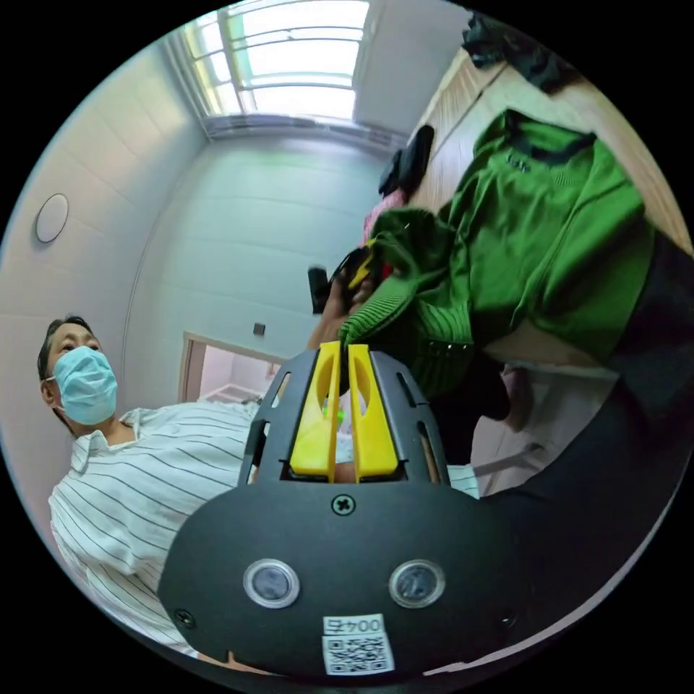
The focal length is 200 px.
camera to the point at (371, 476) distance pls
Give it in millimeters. about 60 mm
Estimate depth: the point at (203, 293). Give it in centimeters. about 182.5 cm
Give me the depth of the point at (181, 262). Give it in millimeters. about 1753 mm
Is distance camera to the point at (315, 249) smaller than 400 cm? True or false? true
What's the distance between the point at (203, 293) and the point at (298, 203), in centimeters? about 143.9 cm
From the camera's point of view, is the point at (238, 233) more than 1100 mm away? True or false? true
